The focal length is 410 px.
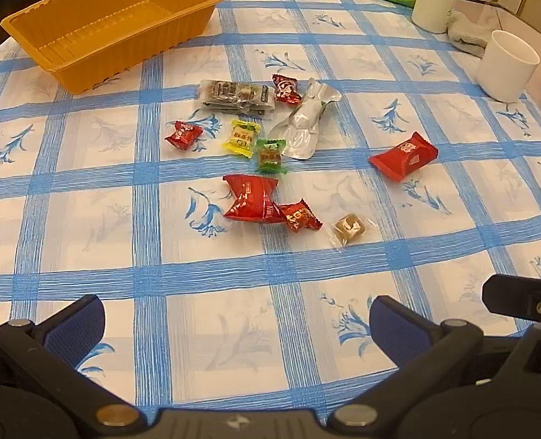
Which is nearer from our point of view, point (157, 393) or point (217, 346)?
point (157, 393)

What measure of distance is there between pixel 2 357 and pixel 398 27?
70.2cm

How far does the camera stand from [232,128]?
1.414ft

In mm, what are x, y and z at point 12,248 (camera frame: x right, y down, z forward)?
(-240, 30, 325)

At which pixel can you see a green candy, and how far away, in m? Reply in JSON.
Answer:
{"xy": [270, 155], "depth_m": 0.395}

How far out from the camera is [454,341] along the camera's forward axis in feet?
0.282

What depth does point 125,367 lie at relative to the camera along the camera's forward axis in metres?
0.283

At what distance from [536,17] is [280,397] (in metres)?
1.557

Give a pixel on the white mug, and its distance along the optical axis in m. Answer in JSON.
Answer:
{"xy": [509, 65], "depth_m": 0.466}

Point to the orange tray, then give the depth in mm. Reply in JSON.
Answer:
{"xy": [188, 18], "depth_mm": 482}

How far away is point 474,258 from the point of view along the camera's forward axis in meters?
0.367

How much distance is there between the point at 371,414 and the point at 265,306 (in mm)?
264

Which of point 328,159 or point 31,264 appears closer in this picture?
point 31,264

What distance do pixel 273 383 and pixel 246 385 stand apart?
0.067 ft

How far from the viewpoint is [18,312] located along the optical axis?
0.959 feet

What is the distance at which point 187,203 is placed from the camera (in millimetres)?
371

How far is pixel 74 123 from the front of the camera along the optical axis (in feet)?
1.374

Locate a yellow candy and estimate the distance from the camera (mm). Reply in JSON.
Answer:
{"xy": [241, 137], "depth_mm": 410}

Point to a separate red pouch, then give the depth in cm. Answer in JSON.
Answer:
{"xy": [402, 155], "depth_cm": 40.0}

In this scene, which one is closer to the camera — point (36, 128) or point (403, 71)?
point (36, 128)

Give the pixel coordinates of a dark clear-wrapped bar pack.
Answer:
(237, 96)

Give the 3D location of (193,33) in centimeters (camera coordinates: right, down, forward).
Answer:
(-10.4, -26.1, 52.1)

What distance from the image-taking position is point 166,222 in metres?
0.358
